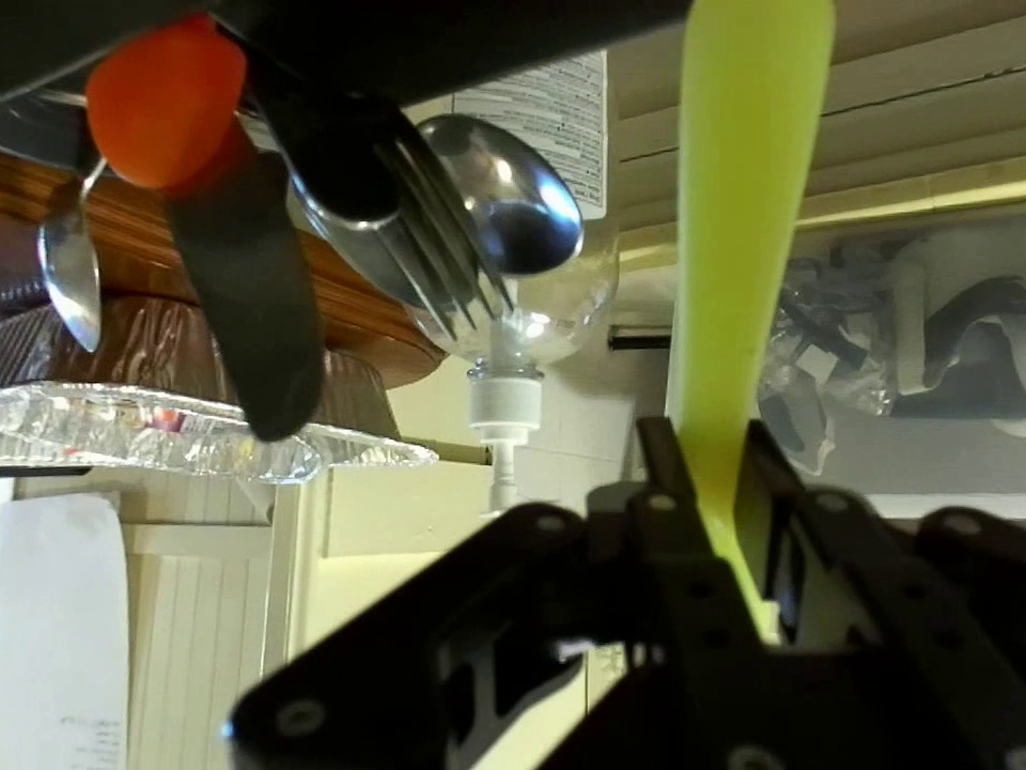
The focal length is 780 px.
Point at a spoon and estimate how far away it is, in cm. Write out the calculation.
Location: (521, 198)
Opposite edges: (471, 117), (553, 269)
Apparent size = sqrt((553 - 471)^2 + (269 - 117)^2) = 173 px
Actual size: about 4.6 cm
Distance = focal length * actual size / apparent size = 780 * 4.6 / 173 = 20.7 cm
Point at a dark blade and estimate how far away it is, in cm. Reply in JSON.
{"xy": [259, 301], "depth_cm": 14.1}
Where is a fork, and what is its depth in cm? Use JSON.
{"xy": [447, 215], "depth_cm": 20.1}
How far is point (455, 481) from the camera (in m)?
0.79
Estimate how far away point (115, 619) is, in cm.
214.5
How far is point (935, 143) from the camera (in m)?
0.71
